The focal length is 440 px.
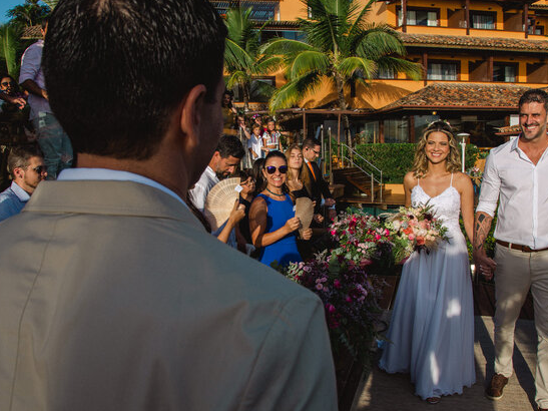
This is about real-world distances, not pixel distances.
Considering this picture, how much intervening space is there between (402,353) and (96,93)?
14.5ft

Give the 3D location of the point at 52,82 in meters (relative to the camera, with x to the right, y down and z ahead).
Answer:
(-0.42, -0.23, 0.83)

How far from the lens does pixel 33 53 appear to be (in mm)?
4811

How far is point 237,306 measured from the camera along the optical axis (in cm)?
65

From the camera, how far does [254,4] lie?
1213 inches

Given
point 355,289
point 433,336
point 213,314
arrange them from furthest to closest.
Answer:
1. point 433,336
2. point 355,289
3. point 213,314

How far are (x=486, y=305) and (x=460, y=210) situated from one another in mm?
2682

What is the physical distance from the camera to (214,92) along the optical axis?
2.97 ft

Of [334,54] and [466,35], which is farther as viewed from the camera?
[466,35]

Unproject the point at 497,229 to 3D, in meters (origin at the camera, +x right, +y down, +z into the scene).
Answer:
(2.03, 0.21, 4.08)

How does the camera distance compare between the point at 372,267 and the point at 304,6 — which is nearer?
the point at 372,267

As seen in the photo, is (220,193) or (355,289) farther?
(220,193)

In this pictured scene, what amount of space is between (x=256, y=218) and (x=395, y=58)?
76.0 ft

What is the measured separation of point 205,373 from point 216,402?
0.14 feet

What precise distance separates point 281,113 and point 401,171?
23.1ft

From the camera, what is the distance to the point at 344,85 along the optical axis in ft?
85.1

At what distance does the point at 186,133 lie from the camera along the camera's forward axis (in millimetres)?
865

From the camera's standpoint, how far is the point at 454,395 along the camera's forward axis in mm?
4207

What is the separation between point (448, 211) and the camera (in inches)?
173

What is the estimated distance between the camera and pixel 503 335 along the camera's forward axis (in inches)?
159

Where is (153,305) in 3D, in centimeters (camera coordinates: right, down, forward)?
(-18, 15, 66)

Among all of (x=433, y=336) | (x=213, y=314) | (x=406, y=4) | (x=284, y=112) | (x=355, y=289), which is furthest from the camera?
(x=406, y=4)

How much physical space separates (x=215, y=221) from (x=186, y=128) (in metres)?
3.48
